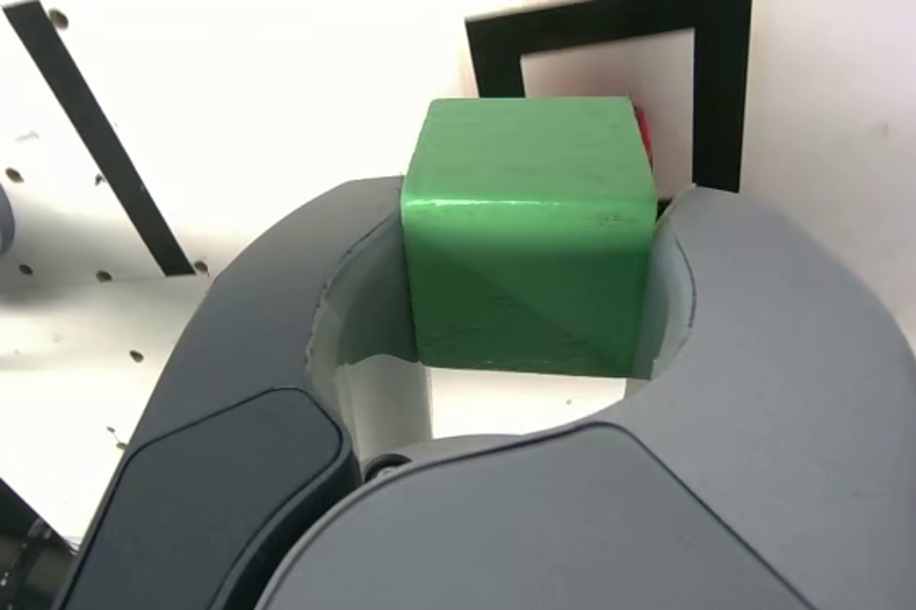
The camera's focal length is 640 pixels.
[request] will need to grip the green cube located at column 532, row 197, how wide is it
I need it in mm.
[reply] 38 mm.
